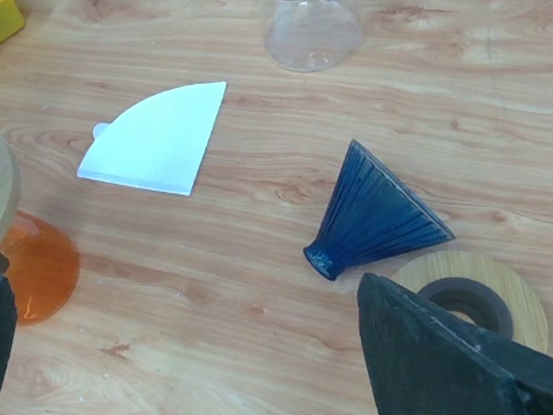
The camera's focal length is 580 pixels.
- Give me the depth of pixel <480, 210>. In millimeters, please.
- 442mm
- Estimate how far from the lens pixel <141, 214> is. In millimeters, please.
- 481mm
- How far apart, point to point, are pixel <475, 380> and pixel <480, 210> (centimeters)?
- 36.9cm
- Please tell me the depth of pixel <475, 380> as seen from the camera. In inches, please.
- 3.6in
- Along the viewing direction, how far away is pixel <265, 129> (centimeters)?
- 50.1cm
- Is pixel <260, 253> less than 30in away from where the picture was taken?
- yes
